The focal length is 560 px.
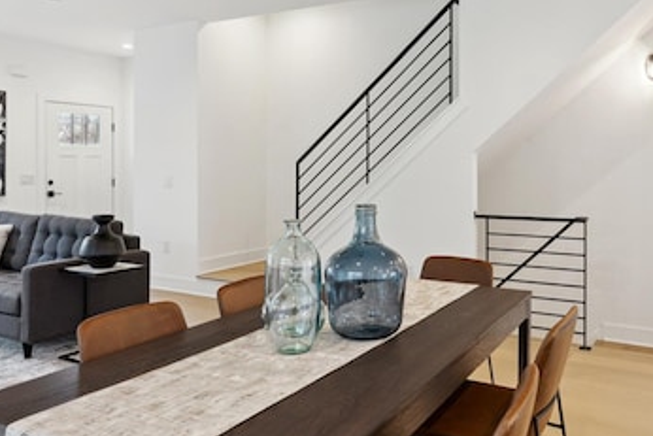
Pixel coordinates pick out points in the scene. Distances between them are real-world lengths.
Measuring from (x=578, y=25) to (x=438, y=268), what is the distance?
6.81 ft

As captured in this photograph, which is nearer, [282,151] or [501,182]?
[501,182]

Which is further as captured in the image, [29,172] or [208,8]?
[29,172]

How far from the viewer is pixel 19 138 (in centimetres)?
708

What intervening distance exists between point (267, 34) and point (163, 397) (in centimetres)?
583

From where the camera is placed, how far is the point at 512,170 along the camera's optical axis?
15.6 feet

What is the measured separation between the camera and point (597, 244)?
439 centimetres

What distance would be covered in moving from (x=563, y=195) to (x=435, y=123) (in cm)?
129

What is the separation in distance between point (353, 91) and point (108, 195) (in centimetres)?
391

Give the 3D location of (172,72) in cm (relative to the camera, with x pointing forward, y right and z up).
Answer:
(604, -158, 155)

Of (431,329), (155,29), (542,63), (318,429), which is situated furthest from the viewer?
(155,29)

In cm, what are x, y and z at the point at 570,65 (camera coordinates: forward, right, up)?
(365, 171, 106)

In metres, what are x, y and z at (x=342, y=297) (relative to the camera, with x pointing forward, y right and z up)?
(1.75, 0.06, -0.23)

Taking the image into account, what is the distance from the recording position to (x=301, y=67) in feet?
21.0

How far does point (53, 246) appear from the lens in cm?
480

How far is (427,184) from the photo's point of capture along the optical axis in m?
4.35

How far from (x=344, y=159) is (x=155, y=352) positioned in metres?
4.41

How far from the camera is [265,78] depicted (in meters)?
6.68

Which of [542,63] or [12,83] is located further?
[12,83]

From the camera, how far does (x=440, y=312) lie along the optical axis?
2.03 m

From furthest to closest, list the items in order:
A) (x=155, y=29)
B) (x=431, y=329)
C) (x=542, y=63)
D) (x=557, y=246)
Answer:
(x=155, y=29), (x=557, y=246), (x=542, y=63), (x=431, y=329)

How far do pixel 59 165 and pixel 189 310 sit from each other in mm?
3323

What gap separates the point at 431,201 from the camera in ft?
14.3
